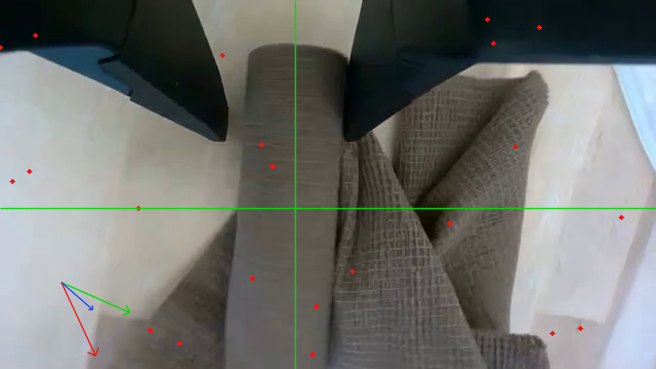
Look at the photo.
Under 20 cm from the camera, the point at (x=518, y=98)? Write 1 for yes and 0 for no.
1
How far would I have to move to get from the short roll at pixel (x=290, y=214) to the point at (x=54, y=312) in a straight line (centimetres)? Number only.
9.1
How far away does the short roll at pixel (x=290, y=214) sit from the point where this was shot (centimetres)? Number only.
9.6
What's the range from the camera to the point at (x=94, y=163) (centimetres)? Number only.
10.9
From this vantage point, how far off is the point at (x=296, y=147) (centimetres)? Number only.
9.5
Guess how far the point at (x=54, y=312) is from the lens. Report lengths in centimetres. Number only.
11.2
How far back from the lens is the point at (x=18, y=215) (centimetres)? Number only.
10.6
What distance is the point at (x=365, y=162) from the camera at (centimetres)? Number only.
11.4
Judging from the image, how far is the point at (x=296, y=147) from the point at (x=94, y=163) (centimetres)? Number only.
7.0
